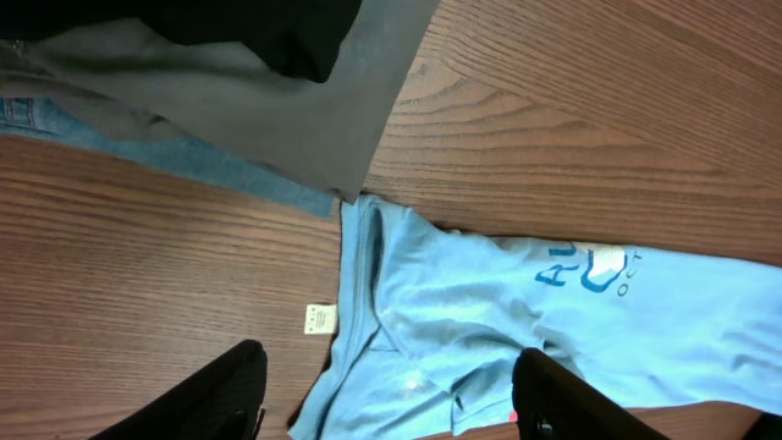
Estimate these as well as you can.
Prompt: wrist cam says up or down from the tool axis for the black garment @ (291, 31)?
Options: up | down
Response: up

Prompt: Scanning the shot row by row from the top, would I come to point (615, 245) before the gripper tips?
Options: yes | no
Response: yes

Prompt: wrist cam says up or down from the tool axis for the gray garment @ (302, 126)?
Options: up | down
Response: up

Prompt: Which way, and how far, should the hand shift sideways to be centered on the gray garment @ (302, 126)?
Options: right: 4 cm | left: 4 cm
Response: left: 4 cm

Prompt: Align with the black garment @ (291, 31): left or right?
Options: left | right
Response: left

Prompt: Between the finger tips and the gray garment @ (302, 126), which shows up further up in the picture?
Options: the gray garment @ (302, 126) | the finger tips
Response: the gray garment @ (302, 126)

